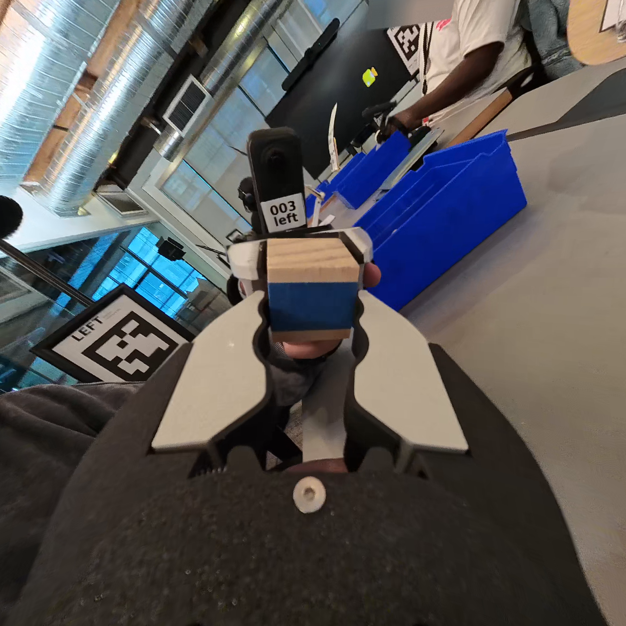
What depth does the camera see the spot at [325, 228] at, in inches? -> 8.7 inches.
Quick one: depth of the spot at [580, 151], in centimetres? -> 34.7 centimetres, roughly.
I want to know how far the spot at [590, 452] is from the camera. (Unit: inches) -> The camera is 6.2 inches from the spot at [590, 452].
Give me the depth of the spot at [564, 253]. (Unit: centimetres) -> 26.0 centimetres.
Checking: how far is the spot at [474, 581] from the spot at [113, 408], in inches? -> About 17.8 inches.
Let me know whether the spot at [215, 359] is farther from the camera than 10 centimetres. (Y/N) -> N.
